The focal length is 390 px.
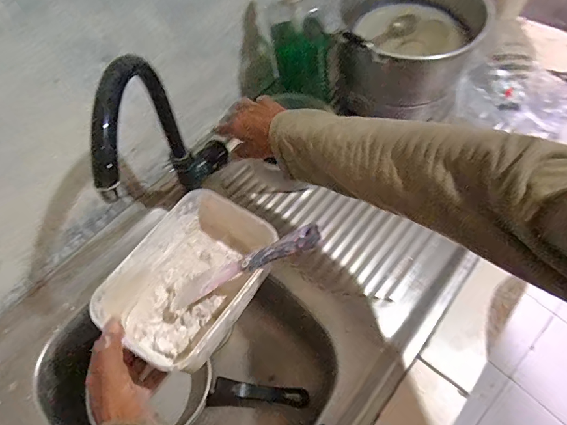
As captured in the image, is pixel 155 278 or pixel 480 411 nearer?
pixel 155 278

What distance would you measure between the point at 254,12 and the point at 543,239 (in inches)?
22.94

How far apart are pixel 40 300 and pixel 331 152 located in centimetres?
49.8

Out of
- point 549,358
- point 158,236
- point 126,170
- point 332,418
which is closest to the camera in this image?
point 158,236

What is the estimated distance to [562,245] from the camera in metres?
0.27

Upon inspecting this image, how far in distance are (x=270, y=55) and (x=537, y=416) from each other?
53.23 inches

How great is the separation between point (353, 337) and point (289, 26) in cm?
51.8

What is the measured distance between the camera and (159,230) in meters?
0.48

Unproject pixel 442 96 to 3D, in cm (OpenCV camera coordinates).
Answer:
(28.9, -21.0, 70.5)

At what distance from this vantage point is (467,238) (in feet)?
1.09

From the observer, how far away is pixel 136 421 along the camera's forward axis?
0.37 m

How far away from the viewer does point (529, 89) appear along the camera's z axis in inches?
29.40

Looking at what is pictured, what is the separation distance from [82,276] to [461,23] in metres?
0.79

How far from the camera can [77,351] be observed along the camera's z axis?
59.2 centimetres

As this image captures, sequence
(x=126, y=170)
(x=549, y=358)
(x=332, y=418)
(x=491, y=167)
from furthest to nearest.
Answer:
(x=549, y=358) → (x=126, y=170) → (x=332, y=418) → (x=491, y=167)

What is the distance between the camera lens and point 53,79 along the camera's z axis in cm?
46.8

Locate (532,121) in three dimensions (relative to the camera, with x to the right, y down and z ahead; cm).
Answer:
(45.2, -16.5, 70.7)

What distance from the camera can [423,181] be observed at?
0.35m

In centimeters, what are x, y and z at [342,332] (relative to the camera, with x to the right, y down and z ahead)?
(8.5, 17.3, 56.1)

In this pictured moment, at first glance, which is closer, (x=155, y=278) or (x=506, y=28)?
(x=155, y=278)

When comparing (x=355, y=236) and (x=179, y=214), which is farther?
(x=355, y=236)

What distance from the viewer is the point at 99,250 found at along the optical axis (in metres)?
0.65

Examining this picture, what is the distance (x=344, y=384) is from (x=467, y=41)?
641mm
